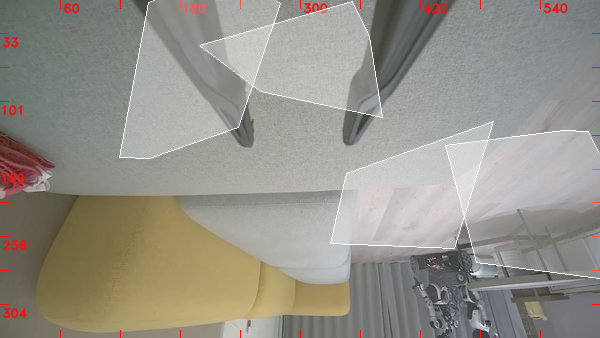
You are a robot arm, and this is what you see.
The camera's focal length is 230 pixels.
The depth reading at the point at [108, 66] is 233mm.
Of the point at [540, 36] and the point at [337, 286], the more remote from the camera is the point at [337, 286].
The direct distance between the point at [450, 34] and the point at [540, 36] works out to 94mm.
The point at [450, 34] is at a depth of 204mm.
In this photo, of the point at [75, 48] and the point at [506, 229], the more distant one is the point at [506, 229].
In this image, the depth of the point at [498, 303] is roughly 2843mm.
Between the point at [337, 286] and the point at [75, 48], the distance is 2986mm.
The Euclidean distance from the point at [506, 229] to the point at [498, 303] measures 1770mm.
